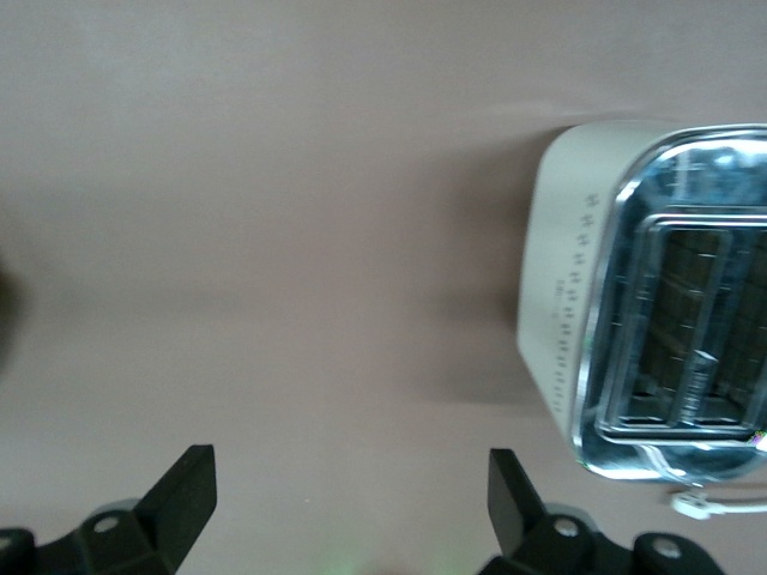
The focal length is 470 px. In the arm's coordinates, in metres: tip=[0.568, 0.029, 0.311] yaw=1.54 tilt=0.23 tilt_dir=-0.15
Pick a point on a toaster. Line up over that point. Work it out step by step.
Toaster: pixel (563, 300)
Spot straight below the gripper: (380, 243)
Offset right in the image ~ 0.138 m
Offset up in the image ~ -0.012 m
Image right, in the arm's axes = (cos(yaw), sin(yaw)) = (cos(1.54), sin(1.54)) = (0.031, 1.000)
Image up, in the arm's axes = (-sin(yaw), cos(yaw)) = (-1.000, 0.031)
Move = offset right * image right + offset up * image up = 0.138 * (0.031, 1.000) + (-0.012) * (-1.000, 0.031) = (0.016, 0.138) m
Goal = tip + move = (0.568, 0.029) + (0.016, 0.138) = (0.584, 0.167) m
Distance to move = sqrt(0.016**2 + 0.138**2) = 0.139 m
Lined up before the move (within 0.02 m)? 0.139 >= 0.02, so no
